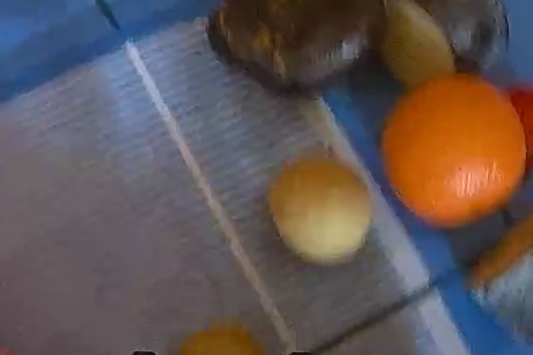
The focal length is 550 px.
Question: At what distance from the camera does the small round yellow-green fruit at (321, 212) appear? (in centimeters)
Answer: 13.4

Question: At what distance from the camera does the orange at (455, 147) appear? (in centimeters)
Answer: 12.5

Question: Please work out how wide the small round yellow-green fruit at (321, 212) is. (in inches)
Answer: 1.1

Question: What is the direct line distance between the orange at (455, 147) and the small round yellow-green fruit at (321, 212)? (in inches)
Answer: 1.5

